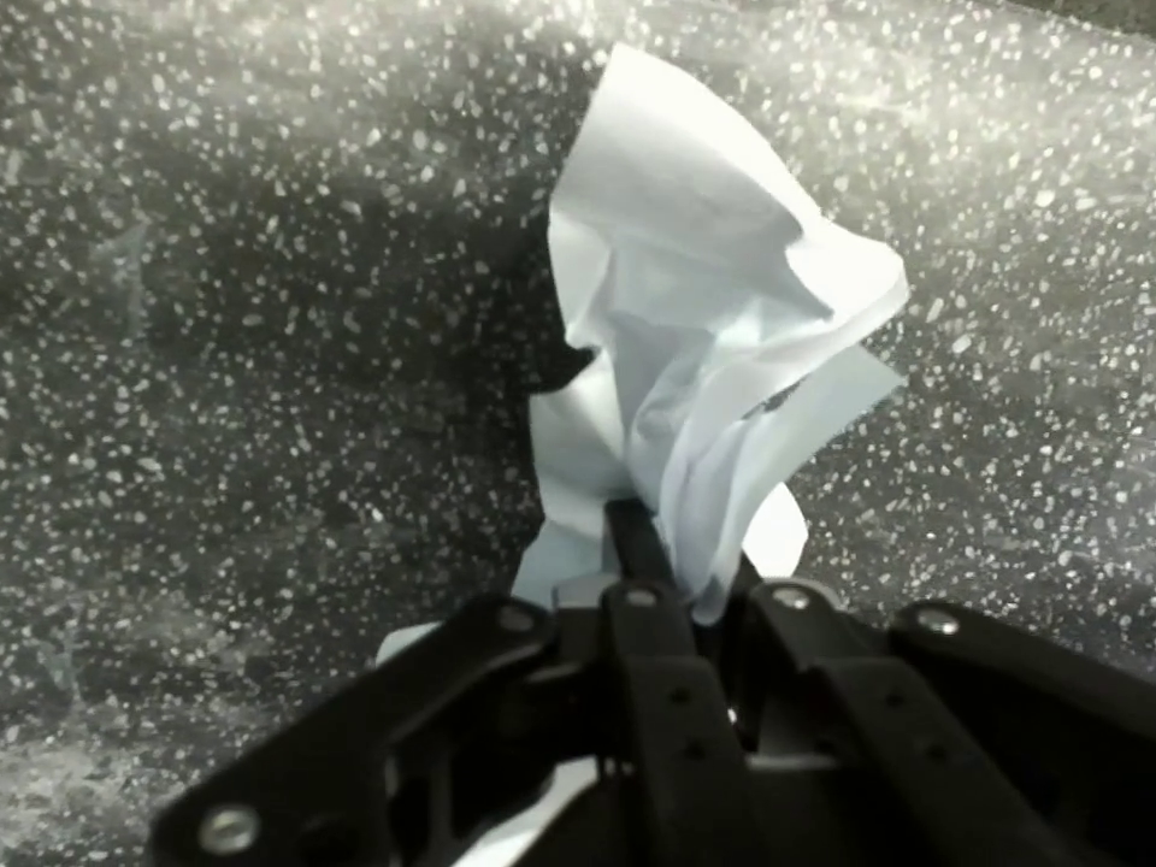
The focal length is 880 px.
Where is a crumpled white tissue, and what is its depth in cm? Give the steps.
Position in the image: (705, 277)
Endpoints: (696, 600), (742, 116)
Size in the image = √((742 - 696)² + (600 - 116)²) = 486 px
Actual size ≈ 8.0 cm
Distance from the camera = focal length · actual size / size in the image = 880 · 8.0 / 486 = 14.5 cm
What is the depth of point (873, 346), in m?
0.184
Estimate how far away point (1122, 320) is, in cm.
18.7
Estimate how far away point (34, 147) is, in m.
0.158
